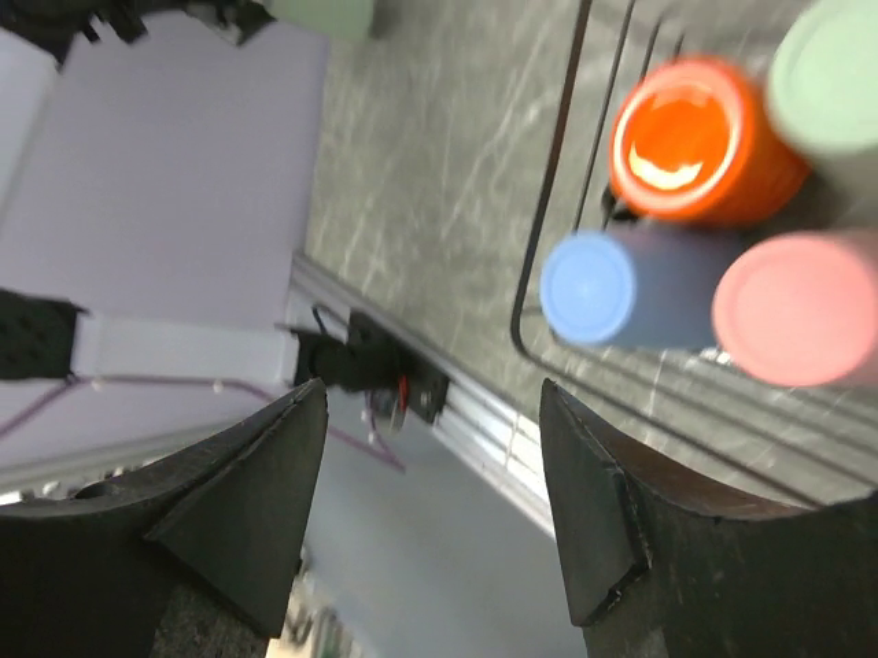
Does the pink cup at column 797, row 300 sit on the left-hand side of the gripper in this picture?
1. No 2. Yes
1.
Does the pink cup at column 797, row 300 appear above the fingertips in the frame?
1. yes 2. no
1.
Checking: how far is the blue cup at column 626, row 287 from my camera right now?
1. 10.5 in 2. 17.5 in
1.
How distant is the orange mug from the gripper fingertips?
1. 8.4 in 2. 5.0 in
1.
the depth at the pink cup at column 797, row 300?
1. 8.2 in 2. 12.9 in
1.
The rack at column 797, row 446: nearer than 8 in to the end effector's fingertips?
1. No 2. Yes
1.
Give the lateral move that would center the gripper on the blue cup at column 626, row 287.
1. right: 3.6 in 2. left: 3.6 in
1.
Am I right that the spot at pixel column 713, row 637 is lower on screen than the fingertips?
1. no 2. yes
2.
